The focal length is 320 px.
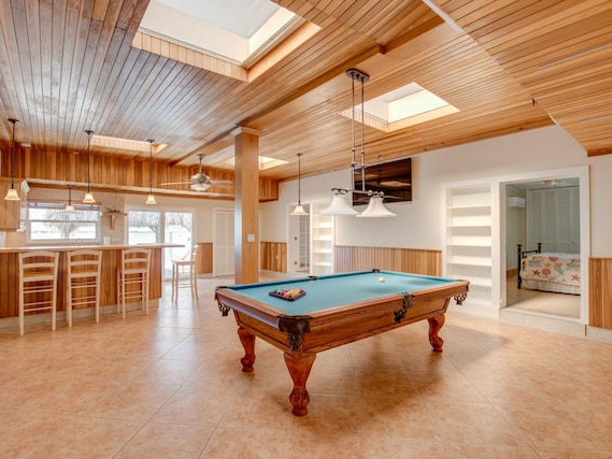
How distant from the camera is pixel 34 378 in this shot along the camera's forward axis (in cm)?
276

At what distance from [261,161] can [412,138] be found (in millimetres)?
3884

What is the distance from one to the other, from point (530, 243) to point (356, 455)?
357 inches

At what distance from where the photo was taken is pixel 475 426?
223cm

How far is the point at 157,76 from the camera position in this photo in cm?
310

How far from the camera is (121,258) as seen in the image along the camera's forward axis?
5024mm

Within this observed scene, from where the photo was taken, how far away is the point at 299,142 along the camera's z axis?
5.37 meters

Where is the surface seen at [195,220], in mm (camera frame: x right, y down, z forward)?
(-3075, -240, 8634)

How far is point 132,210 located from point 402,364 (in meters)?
7.19

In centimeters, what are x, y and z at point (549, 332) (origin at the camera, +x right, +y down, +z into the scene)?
(325, 138, 435)

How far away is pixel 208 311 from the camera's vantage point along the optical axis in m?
5.20

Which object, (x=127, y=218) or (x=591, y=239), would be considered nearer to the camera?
(x=591, y=239)

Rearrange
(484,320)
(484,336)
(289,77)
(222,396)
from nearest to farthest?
(222,396) < (289,77) < (484,336) < (484,320)

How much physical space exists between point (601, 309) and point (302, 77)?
4536 mm

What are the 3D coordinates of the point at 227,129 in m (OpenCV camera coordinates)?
(-1.16, -1.47, 4.60)

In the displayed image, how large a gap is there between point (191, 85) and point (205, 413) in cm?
306

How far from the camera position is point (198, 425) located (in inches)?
84.9

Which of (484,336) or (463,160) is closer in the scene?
(484,336)

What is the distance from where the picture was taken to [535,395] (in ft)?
8.75

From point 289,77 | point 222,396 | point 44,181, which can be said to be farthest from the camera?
point 44,181

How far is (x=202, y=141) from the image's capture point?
17.2 feet

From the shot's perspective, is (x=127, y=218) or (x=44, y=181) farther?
(x=127, y=218)

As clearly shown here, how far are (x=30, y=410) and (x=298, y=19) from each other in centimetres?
360
